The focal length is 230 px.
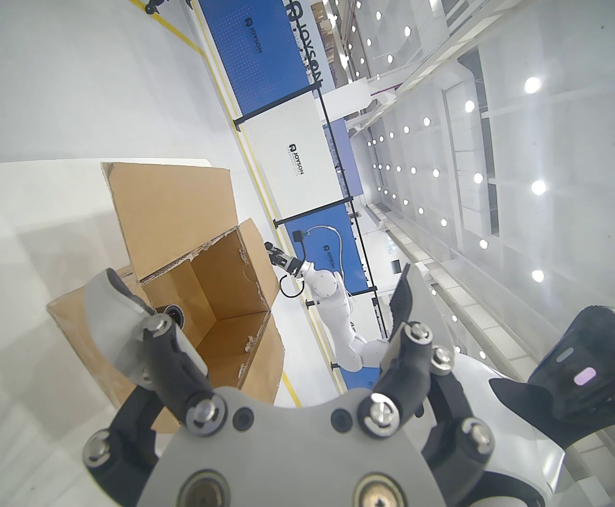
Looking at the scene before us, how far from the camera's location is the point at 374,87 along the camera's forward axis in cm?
537.0

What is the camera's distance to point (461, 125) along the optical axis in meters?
4.869

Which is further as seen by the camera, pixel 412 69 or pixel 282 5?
pixel 412 69

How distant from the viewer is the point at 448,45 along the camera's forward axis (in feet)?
13.121

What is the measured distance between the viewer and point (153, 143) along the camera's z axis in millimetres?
1445

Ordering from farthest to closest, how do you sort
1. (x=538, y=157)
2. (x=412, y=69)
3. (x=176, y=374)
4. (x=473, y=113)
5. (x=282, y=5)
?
(x=412, y=69), (x=473, y=113), (x=538, y=157), (x=282, y=5), (x=176, y=374)

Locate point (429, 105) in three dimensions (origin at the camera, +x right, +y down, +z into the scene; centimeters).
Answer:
(338.4, -380.3, 554.2)

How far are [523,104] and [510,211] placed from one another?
6.239 ft

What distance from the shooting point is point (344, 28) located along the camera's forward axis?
6073 millimetres

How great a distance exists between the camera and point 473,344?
16.625 ft

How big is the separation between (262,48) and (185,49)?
858mm

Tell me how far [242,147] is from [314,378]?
3.268 metres

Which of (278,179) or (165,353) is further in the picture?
(278,179)

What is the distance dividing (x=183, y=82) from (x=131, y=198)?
7.999 ft

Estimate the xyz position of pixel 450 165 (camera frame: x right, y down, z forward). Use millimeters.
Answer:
(3790, -2226, 5427)

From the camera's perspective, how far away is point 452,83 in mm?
4723

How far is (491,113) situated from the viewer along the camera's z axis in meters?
4.147
